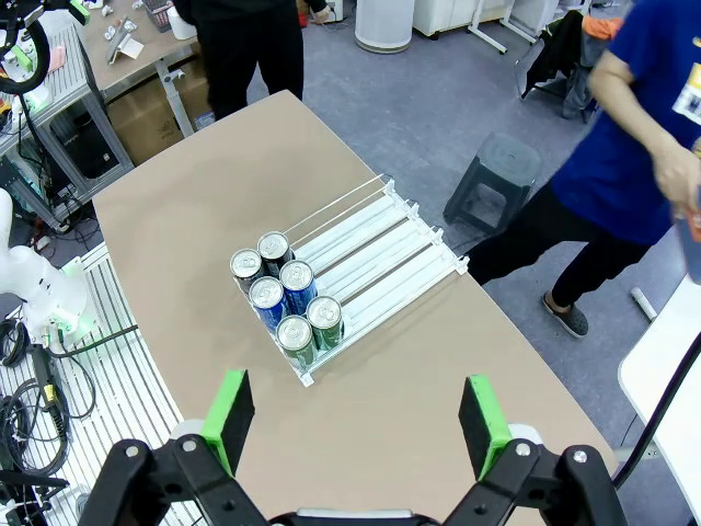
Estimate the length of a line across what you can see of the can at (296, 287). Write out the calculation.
True size: about 4.6 cm
Opposite edges: (285, 291), (314, 283)
Size in the image = sqrt((314 - 285)^2 + (291 - 283)^2) = 30 px
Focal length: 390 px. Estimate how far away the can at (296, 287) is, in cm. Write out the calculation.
Distance from the camera = focal length * true size / size in the image = 390 * 4.6 / 30 = 59.8 cm
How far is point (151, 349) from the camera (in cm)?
67.9
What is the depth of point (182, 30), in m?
1.287
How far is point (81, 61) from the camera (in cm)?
136.6
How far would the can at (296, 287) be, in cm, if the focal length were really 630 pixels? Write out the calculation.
Distance from the camera = focal length * true size / size in the image = 630 * 4.6 / 30 = 96.6 cm
